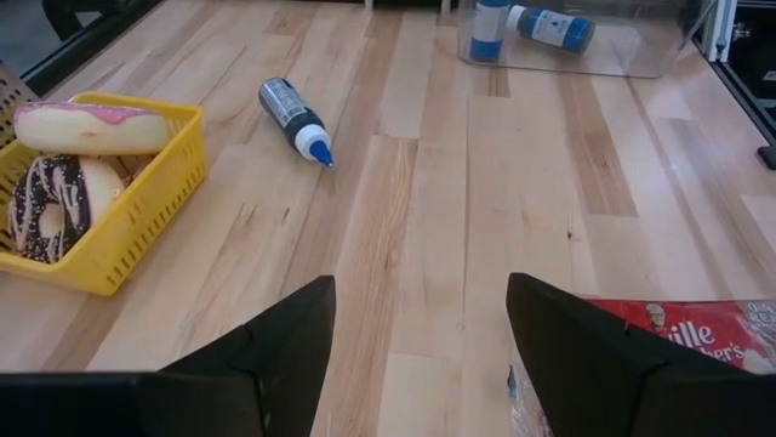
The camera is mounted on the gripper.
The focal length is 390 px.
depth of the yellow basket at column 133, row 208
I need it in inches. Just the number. 10.0
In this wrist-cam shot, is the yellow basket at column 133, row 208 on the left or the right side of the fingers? left
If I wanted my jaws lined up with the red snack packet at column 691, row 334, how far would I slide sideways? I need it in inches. 6.5 right
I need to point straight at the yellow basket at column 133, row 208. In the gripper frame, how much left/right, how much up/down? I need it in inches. 7.0 left, then 0.9 down
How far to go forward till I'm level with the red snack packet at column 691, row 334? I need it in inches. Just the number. 3.7
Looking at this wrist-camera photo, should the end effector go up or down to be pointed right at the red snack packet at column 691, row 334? down
